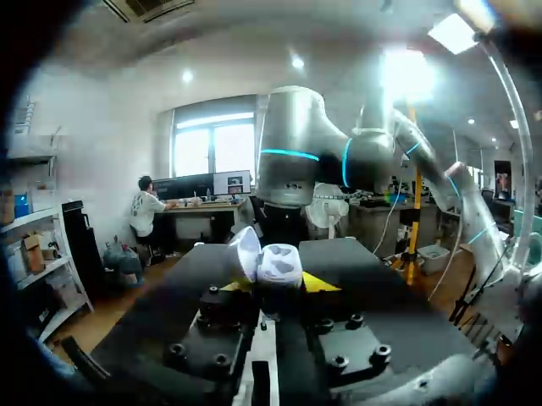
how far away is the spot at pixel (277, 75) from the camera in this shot 2.18 m
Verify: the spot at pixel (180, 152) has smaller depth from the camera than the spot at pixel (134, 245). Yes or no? no
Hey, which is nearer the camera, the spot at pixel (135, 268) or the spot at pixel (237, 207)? the spot at pixel (135, 268)
